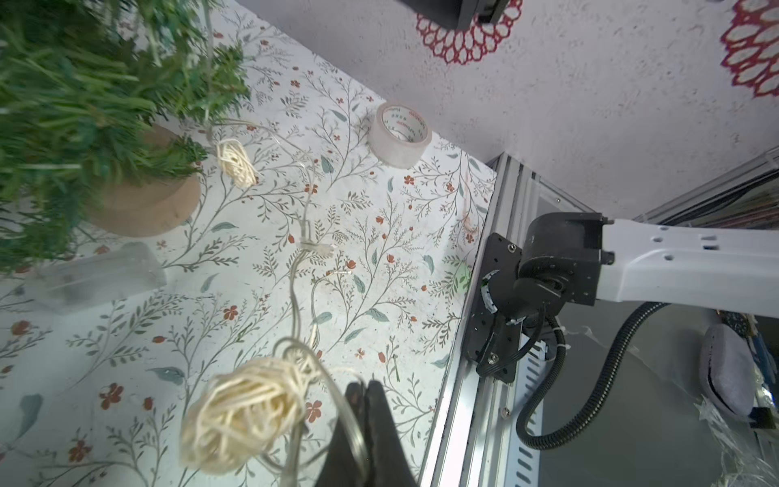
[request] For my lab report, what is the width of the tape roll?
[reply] roughly 0.089 m
